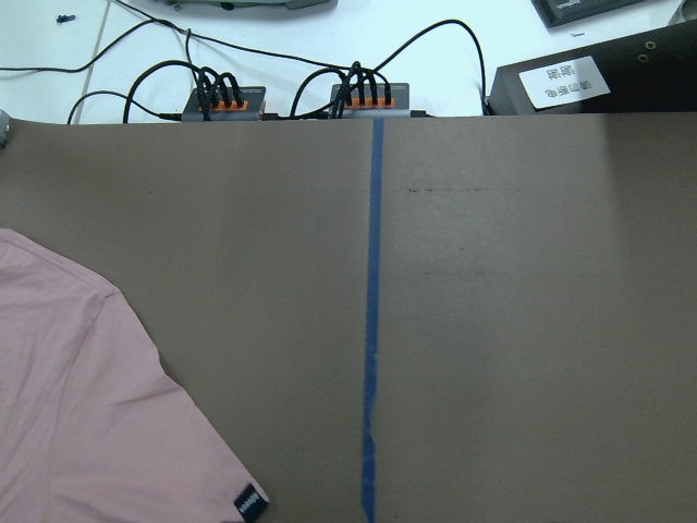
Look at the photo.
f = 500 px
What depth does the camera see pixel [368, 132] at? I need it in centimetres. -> The depth is 48.0 centimetres.
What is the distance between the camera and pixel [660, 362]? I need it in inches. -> I'd estimate 15.2 inches.
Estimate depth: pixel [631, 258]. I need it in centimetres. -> Its depth is about 41.7 centimetres.
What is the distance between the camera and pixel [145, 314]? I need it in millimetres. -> It's roughly 437 millimetres from the lens.
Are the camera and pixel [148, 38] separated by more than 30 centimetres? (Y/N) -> Y
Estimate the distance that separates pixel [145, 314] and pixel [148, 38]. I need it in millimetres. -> Just about 437 millimetres.
